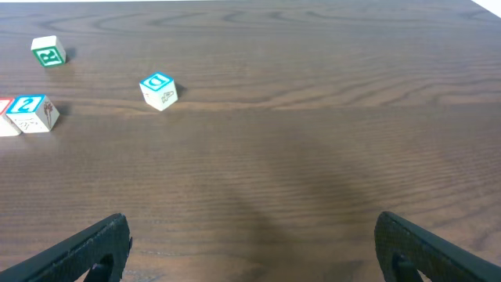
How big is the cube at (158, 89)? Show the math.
Actual size ≈ 4.1 cm
Edge pixels: (150, 75), (168, 105)
Size in pixels = √((168 - 150)² + (105 - 75)²) = 35 px
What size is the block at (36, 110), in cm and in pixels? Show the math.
Actual size ≈ 4.3 cm
Edge pixels: (19, 128), (48, 98)
Size in pixels = √((48 - 19)² + (128 - 98)²) = 42 px
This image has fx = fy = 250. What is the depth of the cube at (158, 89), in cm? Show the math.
Distance from the camera = focal length · actual size / size in pixels = 250 · 4.1 / 35 = 29.3 cm
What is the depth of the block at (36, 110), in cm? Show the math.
Distance from the camera = focal length · actual size / size in pixels = 250 · 4.3 / 42 = 25.6 cm
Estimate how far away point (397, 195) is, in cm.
24.2
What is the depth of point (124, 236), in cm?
9.3
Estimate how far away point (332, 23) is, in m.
0.476
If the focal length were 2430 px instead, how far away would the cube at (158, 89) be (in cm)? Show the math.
Distance from the camera = focal length · actual size / size in pixels = 2430 · 4.1 / 35 = 284.7 cm
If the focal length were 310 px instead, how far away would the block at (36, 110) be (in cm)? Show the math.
Distance from the camera = focal length · actual size / size in pixels = 310 · 4.3 / 42 = 31.7 cm
